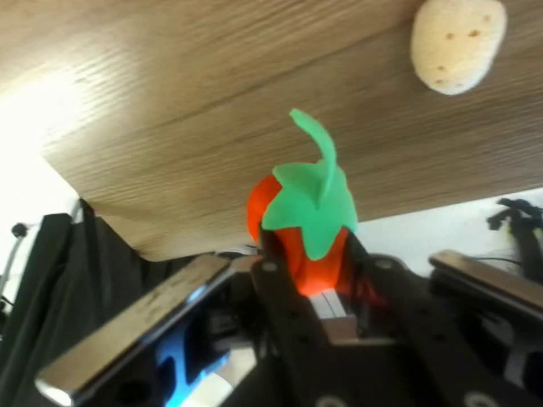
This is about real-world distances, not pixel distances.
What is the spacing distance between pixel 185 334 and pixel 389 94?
21.3 centimetres

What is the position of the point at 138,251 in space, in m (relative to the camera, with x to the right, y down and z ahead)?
(-0.136, 0.049, 0.413)

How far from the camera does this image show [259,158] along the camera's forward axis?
0.312m

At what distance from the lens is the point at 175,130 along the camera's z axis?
29.8 centimetres

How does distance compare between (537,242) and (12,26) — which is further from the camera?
(537,242)

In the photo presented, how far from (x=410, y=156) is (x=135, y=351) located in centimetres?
25.6

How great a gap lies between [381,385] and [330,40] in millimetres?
208

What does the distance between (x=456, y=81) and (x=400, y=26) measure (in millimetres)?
45

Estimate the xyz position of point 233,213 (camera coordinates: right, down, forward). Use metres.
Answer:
(-0.033, 0.009, 0.359)

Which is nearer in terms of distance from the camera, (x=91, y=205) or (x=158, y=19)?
(x=158, y=19)

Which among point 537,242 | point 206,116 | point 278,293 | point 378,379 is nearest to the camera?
point 378,379

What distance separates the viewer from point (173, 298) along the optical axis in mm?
110

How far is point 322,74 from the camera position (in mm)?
260

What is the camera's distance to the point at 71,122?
30.0 centimetres

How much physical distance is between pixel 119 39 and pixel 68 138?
0.335 feet

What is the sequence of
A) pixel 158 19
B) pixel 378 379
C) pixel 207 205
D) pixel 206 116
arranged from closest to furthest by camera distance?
pixel 378 379, pixel 158 19, pixel 206 116, pixel 207 205

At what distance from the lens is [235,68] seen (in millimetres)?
260

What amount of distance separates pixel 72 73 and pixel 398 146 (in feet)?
0.750

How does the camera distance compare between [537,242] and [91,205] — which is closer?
[91,205]

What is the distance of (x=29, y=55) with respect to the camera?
26.2 centimetres

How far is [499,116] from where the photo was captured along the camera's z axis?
27.4 cm

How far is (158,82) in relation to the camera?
10.65 inches

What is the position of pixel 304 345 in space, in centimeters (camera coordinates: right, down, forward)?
(0.7, 2.9, 8.6)
